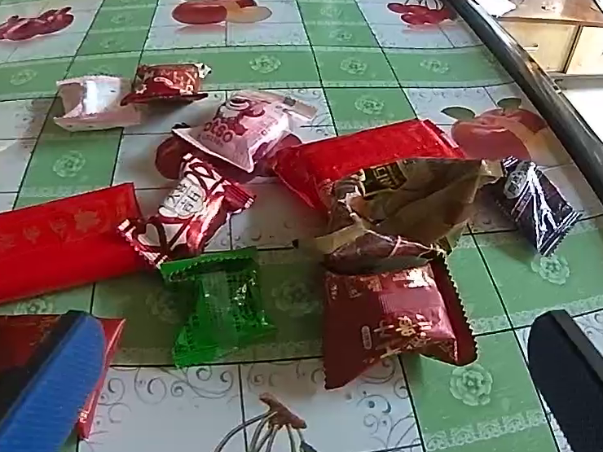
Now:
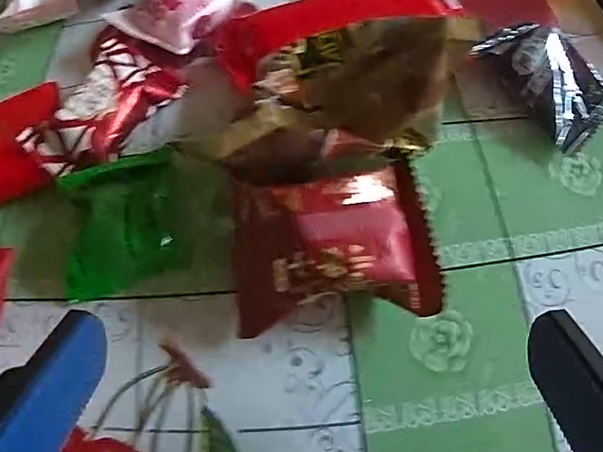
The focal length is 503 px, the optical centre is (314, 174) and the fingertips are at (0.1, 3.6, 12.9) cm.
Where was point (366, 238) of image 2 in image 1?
[424, 310]
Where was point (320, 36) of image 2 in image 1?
[375, 168]
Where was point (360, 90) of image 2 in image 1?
[414, 209]
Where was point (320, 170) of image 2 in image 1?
[389, 264]
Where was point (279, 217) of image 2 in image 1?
[364, 296]
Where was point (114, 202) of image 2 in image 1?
[220, 286]
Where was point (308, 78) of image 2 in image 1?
[370, 199]
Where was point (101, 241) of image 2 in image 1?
[208, 318]
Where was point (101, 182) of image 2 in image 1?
[202, 270]
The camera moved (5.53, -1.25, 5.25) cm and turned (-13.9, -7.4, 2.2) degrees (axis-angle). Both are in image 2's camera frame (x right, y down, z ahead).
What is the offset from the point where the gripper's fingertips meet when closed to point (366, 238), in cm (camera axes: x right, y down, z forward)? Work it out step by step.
In image 1: (424, 310)
Lens distortion: small
Without the rotation = (424, 310) rotated by (13.9, 7.4, -2.2) degrees = (493, 182)
Disparity in x = 493 - 366 = 127 px
Pixels from centre = 493 - 314 = 179 px
Depth = (focal length * move right - pixels from centre * move ahead) / disparity = (503 * 5.53 - 179 * 5.25) / 127 = (2781.59 - 939.75) / 127 = 1841.84 / 127 = 14.5 cm
Right of the camera = (x - centre x) * depth / focal length = (366 - 314) * 14.5 / 503 = 1.5 cm
Down from the camera = (y - centre y) * depth / focal length = (238 - 174) * 14.5 / 503 = 1.8 cm
From the fingertips = (right, down, depth) - fingertips = (1.5, 1.8, 14.5) - (0.1, 3.6, 12.9) = (1.4, -1.8, 1.6) cm
Between the fingers? no
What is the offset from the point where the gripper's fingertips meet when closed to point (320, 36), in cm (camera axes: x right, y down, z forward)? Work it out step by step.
In image 1: (375, 168)
Lens distortion: small
Without the rotation = (375, 168) rotated by (13.9, 7.4, -2.2) degrees = (443, 37)
Disparity in x = 443 - 320 = 123 px
Pixels from centre = 443 - 314 = 129 px
Depth = (focal length * move right - pixels from centre * move ahead) / disparity = (503 * 5.53 - 129 * 5.25) / 123 = (2781.59 - 677.25) / 123 = 2104.34 / 123 = 17.1 cm
Right of the camera = (x - centre x) * depth / focal length = (320 - 314) * 17.1 / 503 = 0.2 cm
Down from the camera = (y - centre y) * depth / focal length = (36 - 174) * 17.1 / 503 = -4.7 cm
From the fingertips = (right, down, depth) - fingertips = (0.2, -4.7, 17.1) - (0.1, 3.6, 12.9) = (0.1, -8.3, 4.2) cm
Between the fingers? no
